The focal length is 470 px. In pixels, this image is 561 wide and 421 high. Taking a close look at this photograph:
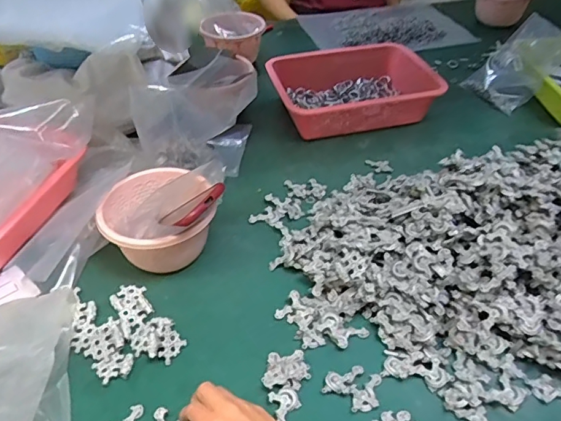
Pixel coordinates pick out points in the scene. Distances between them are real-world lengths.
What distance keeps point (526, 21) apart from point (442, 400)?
34.17 inches

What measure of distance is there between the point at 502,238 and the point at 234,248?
1.127ft

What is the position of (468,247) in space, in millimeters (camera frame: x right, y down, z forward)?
(226, 44, 567)

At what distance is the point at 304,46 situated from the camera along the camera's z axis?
128.2cm

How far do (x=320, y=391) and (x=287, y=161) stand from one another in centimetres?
44.5

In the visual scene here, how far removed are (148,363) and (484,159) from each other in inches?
18.52

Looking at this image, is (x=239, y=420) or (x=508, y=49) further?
(x=508, y=49)

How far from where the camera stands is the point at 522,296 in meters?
0.53

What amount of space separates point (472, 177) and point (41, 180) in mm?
575

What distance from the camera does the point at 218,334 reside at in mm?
560

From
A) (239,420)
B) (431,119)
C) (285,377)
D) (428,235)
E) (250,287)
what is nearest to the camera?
(239,420)

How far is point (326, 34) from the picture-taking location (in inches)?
49.34

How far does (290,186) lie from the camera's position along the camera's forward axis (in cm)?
77.5

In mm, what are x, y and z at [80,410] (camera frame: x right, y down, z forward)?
(-205, 206, 485)

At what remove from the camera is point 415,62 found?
97.6 cm

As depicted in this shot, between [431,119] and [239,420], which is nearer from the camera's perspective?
[239,420]

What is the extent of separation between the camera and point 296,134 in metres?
0.90

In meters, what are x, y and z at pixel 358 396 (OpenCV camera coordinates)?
(0.081, 0.194, 0.491)

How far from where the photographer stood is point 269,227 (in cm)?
69.5

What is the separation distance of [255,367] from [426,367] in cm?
18.6

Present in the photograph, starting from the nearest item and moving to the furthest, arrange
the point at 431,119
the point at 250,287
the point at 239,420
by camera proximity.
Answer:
the point at 239,420, the point at 250,287, the point at 431,119

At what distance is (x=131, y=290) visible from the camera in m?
0.60

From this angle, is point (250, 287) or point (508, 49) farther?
point (508, 49)
